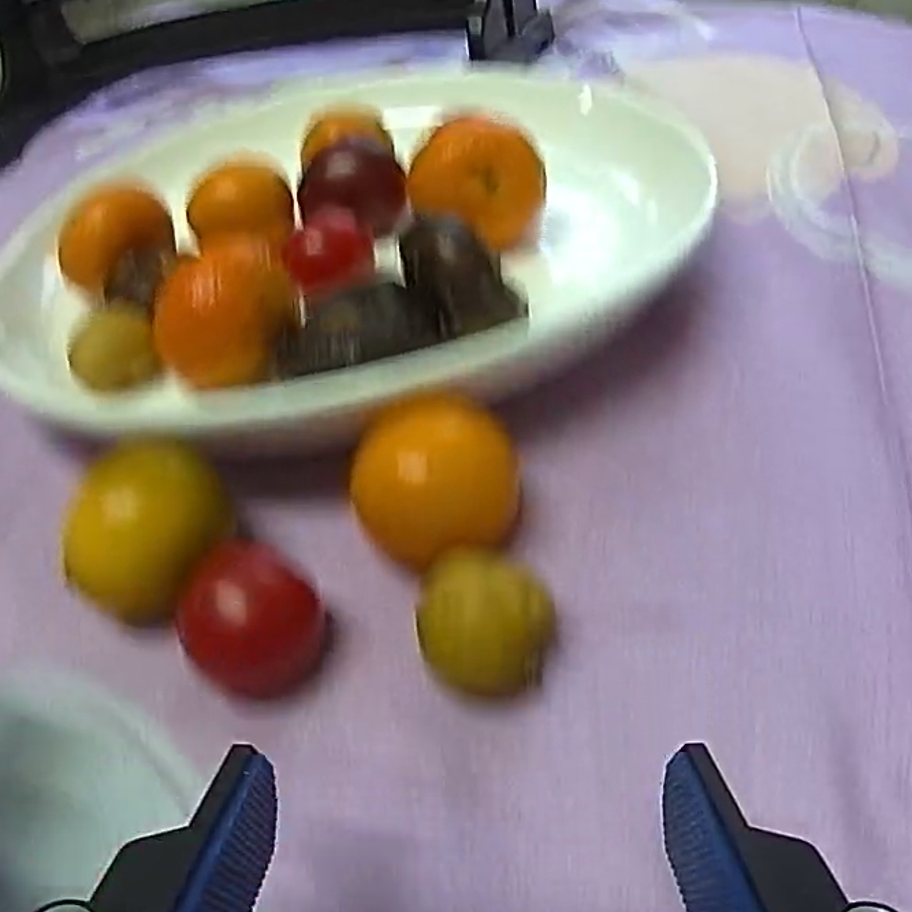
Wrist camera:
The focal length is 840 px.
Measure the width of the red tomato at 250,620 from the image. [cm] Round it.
3 centimeters
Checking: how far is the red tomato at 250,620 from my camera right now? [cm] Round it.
16 centimeters
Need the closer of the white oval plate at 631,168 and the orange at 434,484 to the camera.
the orange
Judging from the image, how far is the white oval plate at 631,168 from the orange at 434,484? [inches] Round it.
7 inches
